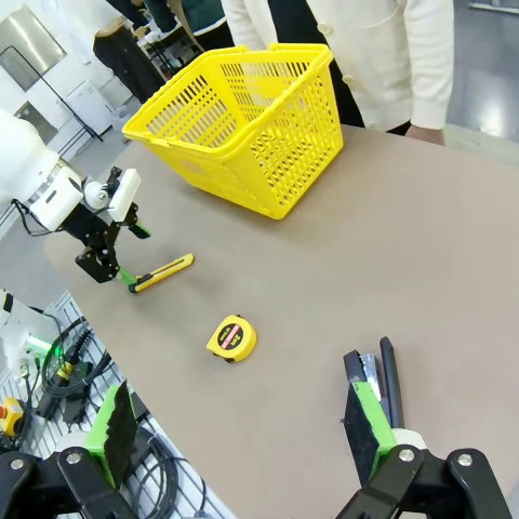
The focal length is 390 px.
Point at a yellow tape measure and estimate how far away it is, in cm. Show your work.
Position in the image: (231, 338)
Edge pixels: (222, 358), (247, 321)
Span in the image = √((247 − 222)² + (358 − 321)²) = 45 px
Real span ≈ 6.0 cm
Depth = focal length × real span ÷ span in the image = 390 × 6.0 ÷ 45 = 52.0 cm
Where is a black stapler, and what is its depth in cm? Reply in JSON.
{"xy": [386, 383], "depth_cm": 37.8}
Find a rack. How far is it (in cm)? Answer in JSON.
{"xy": [201, 498], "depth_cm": 57.6}
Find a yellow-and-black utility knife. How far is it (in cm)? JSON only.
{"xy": [161, 274], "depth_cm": 69.1}
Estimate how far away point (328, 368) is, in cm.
45.1
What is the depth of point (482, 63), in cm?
181.1
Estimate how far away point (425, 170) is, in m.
0.53
